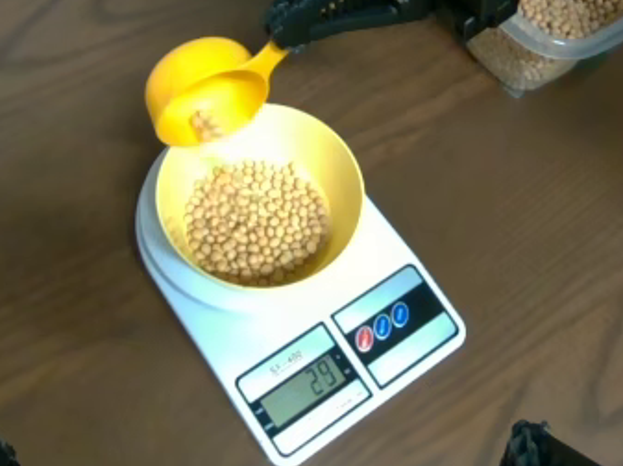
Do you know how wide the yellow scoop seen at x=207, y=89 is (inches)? Maybe 2.6 in.
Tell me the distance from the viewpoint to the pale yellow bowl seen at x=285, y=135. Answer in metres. Roughly 0.377 m from the viewpoint.
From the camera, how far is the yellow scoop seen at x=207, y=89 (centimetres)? Close to 29.9 cm.
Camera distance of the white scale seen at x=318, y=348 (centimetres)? Around 37.6 cm.
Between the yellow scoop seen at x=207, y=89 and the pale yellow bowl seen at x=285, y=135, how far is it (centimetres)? ~8.9 cm
